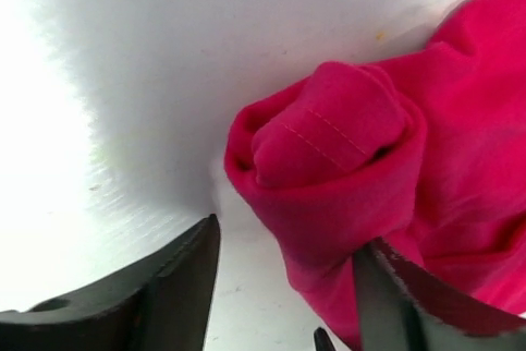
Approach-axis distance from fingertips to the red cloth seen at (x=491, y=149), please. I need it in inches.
1.1 in
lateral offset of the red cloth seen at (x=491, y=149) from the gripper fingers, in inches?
3.0 in right
